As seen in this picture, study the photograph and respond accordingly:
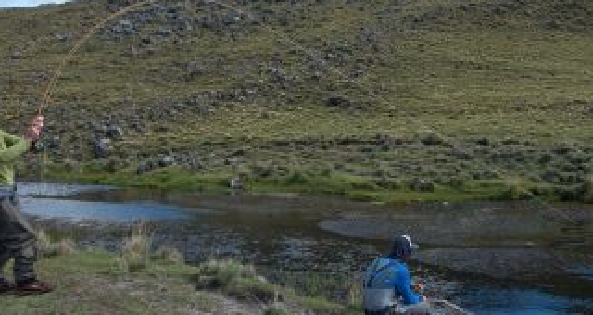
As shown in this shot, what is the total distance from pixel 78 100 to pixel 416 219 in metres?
36.9

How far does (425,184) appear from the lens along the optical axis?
34.9m

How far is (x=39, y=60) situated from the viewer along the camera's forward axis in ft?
245

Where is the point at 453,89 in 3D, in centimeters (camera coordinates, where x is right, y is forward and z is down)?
(1021, 5798, -439)

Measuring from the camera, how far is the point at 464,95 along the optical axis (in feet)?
182

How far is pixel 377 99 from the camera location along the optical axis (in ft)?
189

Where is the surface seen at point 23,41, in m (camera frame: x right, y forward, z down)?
(-23.84, 84.18, -10.42)

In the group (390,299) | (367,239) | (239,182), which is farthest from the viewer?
(239,182)

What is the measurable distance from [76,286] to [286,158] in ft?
93.6

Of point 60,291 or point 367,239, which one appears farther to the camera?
point 367,239

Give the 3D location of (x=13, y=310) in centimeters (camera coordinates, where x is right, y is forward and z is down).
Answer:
(-360, 1266, 196)

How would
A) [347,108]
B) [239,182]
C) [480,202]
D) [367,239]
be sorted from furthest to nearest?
1. [347,108]
2. [239,182]
3. [480,202]
4. [367,239]

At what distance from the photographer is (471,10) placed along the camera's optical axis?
77524 mm

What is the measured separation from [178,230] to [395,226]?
6517 mm

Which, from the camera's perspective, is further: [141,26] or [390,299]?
[141,26]

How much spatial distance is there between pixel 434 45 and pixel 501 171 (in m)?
35.0

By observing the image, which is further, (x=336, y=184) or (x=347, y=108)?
(x=347, y=108)

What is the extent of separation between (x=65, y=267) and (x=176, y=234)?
10.8 metres

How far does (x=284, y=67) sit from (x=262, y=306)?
52.6m

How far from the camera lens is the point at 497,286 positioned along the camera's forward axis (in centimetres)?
1937

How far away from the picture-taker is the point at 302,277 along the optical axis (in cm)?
2029

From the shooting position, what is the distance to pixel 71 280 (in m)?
15.2

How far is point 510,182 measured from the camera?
110 feet
